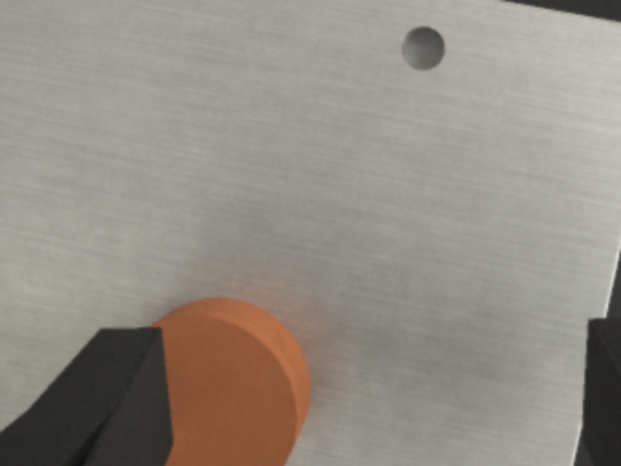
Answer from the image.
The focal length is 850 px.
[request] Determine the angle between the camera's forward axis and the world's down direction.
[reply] About 10°.
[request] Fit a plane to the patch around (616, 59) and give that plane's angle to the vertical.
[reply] About 90°.
